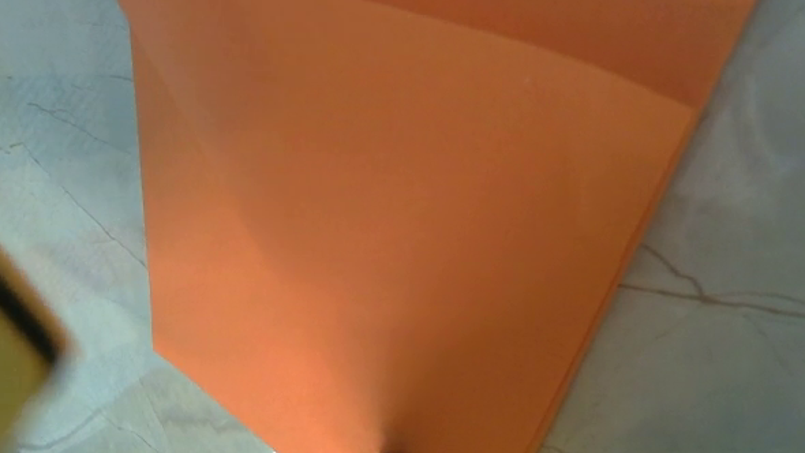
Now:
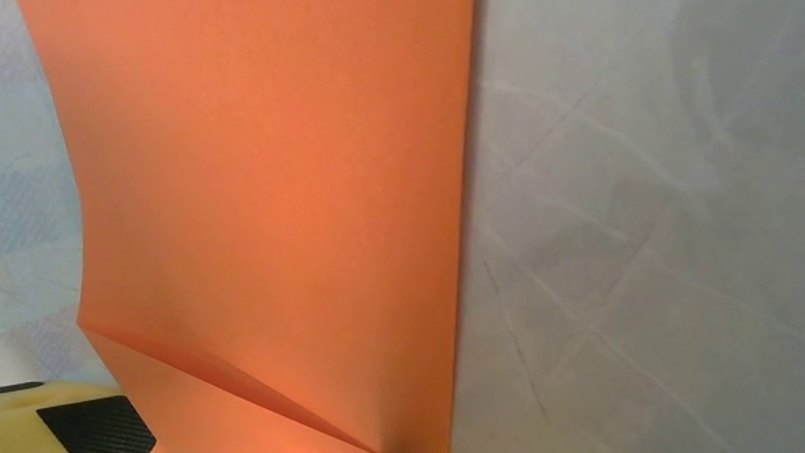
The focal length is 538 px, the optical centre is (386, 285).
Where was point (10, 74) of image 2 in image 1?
out of view
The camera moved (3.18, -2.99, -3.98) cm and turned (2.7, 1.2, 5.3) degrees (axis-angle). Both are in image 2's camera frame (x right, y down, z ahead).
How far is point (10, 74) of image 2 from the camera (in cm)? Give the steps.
In image 1: out of view, so can't triangulate
Depth ≈ 11.8 cm
